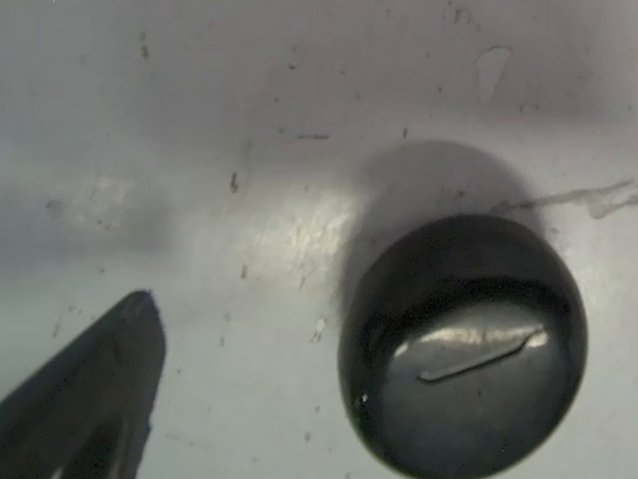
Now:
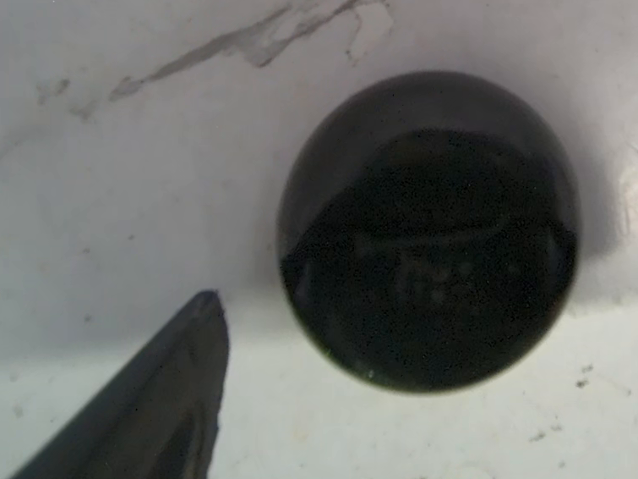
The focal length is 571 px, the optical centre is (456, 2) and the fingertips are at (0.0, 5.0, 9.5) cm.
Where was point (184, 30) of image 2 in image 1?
[558, 178]
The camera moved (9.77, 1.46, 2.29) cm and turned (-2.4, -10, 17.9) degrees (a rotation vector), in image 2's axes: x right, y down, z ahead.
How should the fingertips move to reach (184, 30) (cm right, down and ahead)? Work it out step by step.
Same point in image 1: (558, 178)
Lens distortion: small
Corrected for the turn = (558, 178) rotated by (2.4, 10, -17.9) degrees = (711, 104)
Parallax in x = 711 - 184 = 527 px
Pixels from centre = 711 - 456 = 255 px
Depth = (focal length * move right - pixels from centre * move ahead) / parallax = (571 * 9.77 - 255 * 2.29) / 527 = (5578.67 - 583.95) / 527 = 4994.72 / 527 = 9.5 cm
Right of the camera = (x - centre x) * depth / focal length = (184 - 456) * 9.5 / 571 = -4.5 cm
Down from the camera = (y - centre y) * depth / focal length = (30 - 2) * 9.5 / 571 = 0.5 cm
From the fingertips = (right, down, depth) - fingertips = (-4.5, 0.5, 9.5) - (0.0, 5.0, 9.5) = (-4.5, -4.5, 0.0) cm
Would closing now pinch that exact spot? no
